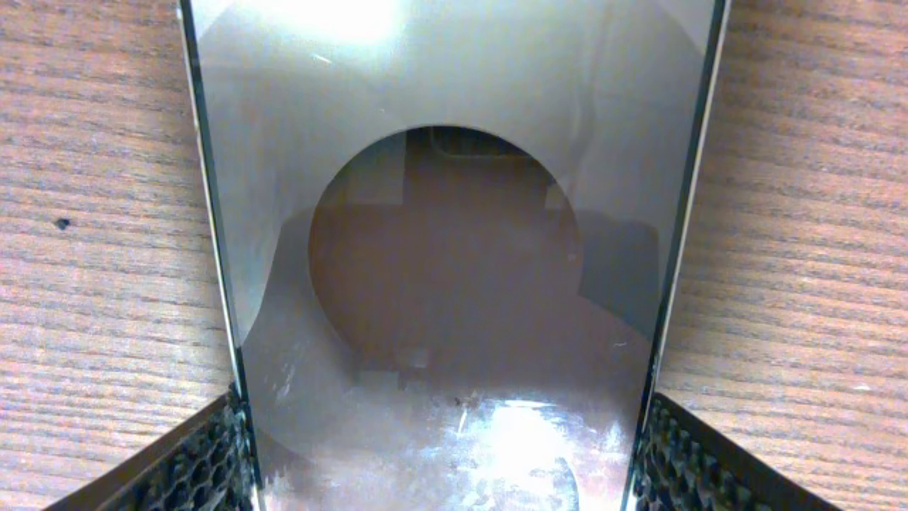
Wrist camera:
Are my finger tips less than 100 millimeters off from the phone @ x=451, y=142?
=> yes
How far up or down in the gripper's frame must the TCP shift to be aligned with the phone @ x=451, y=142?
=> 55 millimeters up
